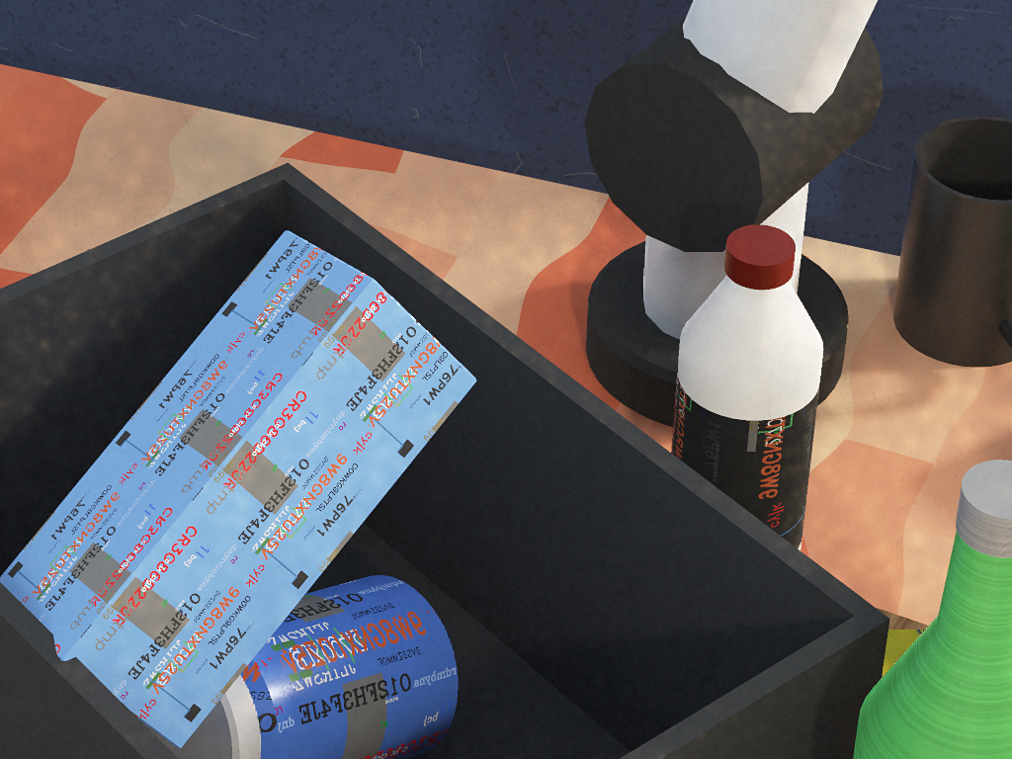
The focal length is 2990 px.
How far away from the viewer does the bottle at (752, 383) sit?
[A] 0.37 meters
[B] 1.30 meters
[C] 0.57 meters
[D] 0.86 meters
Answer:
B
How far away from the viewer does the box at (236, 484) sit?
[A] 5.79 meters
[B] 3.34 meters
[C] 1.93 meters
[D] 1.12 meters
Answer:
D
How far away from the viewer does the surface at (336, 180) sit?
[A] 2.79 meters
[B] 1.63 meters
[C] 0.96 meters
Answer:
B
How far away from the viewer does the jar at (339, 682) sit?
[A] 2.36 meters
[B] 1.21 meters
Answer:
B
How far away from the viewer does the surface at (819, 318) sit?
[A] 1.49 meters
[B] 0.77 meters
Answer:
A
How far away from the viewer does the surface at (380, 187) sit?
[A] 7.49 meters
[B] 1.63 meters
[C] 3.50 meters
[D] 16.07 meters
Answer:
B
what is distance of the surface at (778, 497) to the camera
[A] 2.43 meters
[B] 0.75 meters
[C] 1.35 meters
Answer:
C
